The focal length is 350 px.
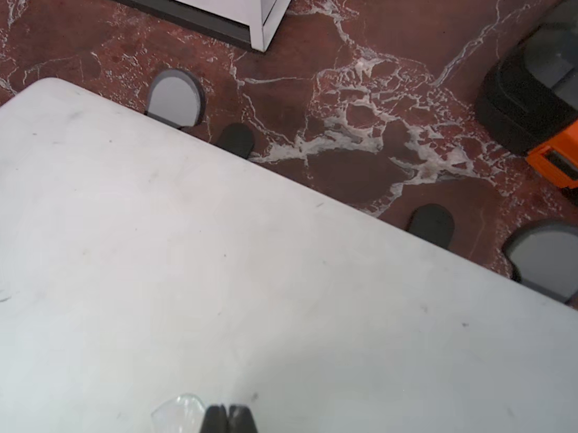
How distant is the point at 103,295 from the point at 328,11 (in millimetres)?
317

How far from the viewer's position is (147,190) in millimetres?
142

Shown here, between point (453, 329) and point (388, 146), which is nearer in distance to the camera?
point (453, 329)

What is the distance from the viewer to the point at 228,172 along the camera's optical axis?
15.7 centimetres

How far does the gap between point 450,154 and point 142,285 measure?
0.889 feet

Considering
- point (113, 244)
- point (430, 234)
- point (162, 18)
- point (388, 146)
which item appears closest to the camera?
point (113, 244)

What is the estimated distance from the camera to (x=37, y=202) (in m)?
0.13

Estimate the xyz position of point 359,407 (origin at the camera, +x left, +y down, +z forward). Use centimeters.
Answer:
(-2.0, 5.4, 11.2)

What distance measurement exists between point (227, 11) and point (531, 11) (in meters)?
0.26

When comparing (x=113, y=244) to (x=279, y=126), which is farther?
(x=279, y=126)

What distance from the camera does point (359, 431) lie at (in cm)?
10.9

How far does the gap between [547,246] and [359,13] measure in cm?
26.2

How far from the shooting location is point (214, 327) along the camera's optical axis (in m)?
0.12

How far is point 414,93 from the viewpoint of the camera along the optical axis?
0.32 metres

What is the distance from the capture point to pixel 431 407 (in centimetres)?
11.6

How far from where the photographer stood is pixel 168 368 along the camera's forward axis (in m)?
0.11

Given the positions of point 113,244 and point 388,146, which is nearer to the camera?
point 113,244

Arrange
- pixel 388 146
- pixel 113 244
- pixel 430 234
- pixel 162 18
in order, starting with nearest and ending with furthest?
1. pixel 113 244
2. pixel 430 234
3. pixel 388 146
4. pixel 162 18

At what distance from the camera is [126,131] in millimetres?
158

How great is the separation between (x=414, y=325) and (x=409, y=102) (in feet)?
0.77

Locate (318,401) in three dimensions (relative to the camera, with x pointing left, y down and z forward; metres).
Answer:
(-0.008, 0.053, 0.111)

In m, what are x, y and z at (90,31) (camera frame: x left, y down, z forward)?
(0.200, -0.175, 0.329)

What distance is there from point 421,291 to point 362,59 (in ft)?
0.80
